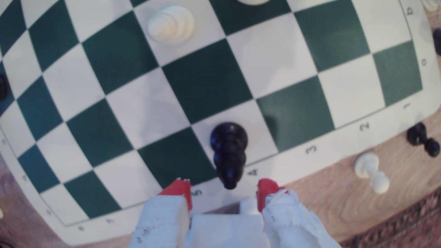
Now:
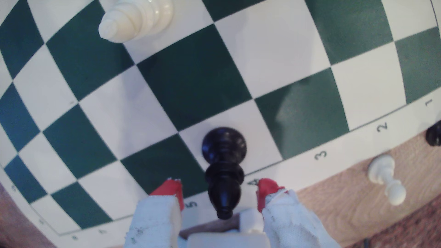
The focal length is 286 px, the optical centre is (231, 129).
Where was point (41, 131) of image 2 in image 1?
[64, 122]
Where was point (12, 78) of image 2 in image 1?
[42, 71]
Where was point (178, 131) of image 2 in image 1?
[190, 125]
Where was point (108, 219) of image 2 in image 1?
[117, 207]
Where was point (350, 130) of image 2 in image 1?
[336, 128]
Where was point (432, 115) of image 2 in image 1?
[411, 117]
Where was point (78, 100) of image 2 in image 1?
[106, 94]
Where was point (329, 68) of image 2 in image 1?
[316, 75]
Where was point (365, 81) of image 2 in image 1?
[347, 86]
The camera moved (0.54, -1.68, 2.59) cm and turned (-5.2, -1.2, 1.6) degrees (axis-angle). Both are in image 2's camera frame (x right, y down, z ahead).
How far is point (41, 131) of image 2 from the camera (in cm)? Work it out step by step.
Match in image 1: (64, 122)
Lens distortion: too large to triangulate
Depth by eye ≈ 12.5 cm
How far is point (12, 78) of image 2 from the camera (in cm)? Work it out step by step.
Match in image 1: (42, 71)
Lens distortion: too large to triangulate
Depth by eye ≈ 10.8 cm
